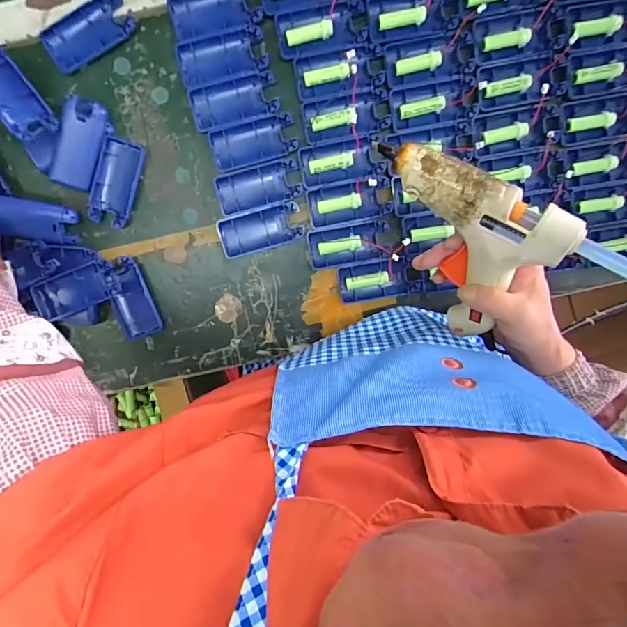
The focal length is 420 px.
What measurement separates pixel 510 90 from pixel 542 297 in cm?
25.4

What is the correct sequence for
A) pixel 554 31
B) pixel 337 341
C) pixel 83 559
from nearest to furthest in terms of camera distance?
1. pixel 83 559
2. pixel 337 341
3. pixel 554 31

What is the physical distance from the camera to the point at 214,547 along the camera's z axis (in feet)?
0.679

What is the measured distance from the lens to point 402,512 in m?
0.186

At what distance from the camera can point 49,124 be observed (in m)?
0.431

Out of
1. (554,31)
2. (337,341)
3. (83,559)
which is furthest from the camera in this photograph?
(554,31)

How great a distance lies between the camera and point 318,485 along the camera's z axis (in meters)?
0.244

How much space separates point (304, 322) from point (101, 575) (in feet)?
1.128

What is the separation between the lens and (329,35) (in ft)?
1.461

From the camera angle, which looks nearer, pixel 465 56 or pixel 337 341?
pixel 337 341

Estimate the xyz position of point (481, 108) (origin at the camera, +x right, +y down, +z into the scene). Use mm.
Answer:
(182, -223, 457)

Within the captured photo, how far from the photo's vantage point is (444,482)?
0.749ft

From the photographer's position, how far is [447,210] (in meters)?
0.331

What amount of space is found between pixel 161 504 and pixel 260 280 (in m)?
0.310

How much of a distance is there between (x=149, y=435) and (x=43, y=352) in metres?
0.139

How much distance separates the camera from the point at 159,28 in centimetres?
45.3

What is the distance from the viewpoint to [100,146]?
45.8 centimetres

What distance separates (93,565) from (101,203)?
394 mm

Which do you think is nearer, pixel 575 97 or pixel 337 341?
pixel 337 341

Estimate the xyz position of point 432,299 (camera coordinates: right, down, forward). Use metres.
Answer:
(0.141, -0.016, 0.498)

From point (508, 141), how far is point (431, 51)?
0.127 metres

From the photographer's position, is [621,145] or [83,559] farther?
[621,145]

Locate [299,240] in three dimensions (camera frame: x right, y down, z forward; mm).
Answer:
(-16, -84, 482)
